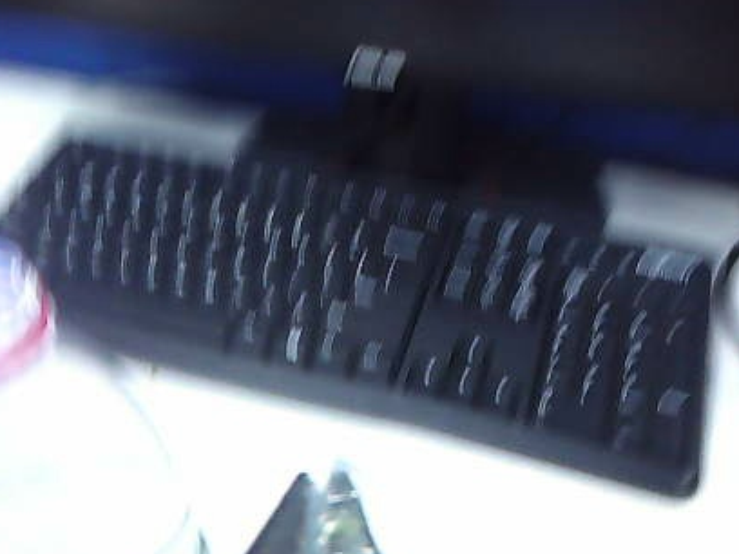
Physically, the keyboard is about 425 millimeters in length.
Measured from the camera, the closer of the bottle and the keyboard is the bottle.
